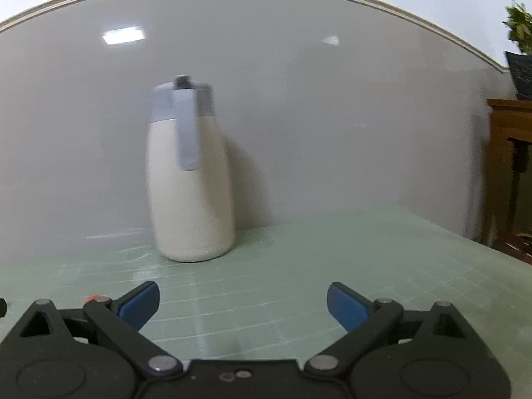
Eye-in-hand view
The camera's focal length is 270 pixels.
From this photo, how wide is the white jug (centimetres)? Leave out the unit. 11.8
Give the depth of the white jug relative to the camera. (in centimetres) Leave out the unit. 37.0
